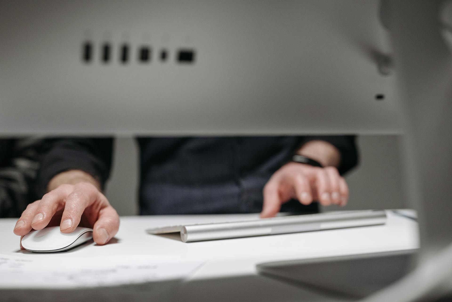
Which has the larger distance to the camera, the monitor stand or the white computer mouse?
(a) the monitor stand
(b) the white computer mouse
b
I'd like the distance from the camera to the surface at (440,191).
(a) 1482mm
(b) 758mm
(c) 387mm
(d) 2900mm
c
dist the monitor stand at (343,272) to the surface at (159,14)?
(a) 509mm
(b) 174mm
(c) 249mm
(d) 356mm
d
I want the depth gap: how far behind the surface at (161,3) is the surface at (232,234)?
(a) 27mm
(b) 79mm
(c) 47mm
b
